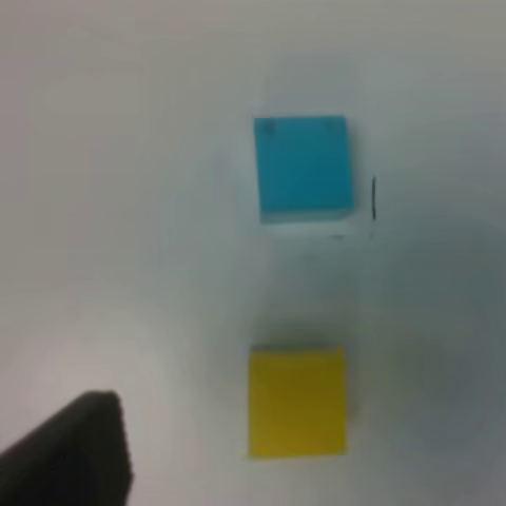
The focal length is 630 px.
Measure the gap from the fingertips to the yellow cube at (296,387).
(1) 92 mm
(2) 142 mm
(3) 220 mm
2
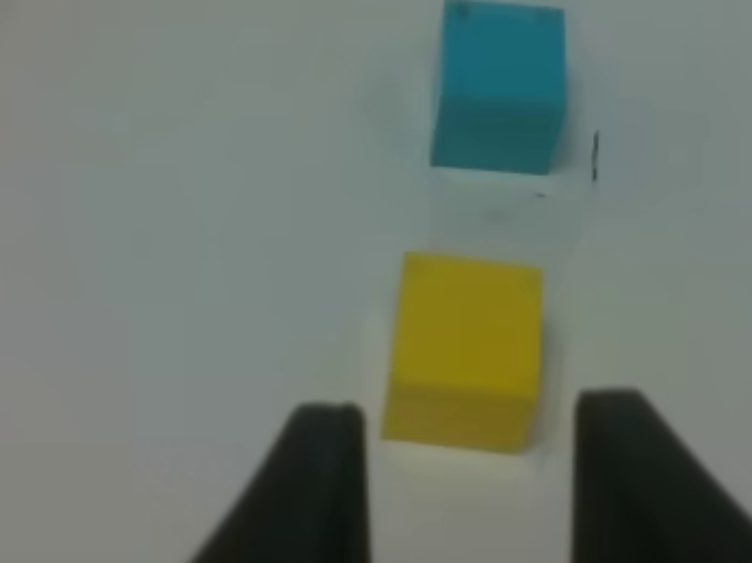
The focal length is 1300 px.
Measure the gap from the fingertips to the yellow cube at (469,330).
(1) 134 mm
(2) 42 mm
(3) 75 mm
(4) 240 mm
4
